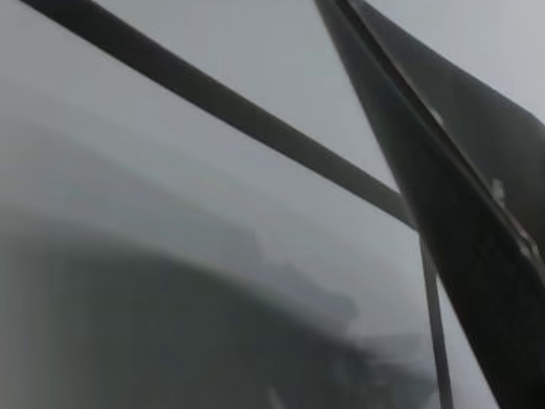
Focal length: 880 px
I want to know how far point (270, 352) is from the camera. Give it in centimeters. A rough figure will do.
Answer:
32 centimeters
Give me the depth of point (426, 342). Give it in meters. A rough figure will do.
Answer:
0.44 meters
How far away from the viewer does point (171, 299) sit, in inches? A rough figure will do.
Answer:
11 inches
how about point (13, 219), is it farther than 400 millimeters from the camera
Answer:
No
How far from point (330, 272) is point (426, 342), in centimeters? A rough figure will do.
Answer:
10 centimeters
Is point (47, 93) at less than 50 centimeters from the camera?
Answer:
Yes
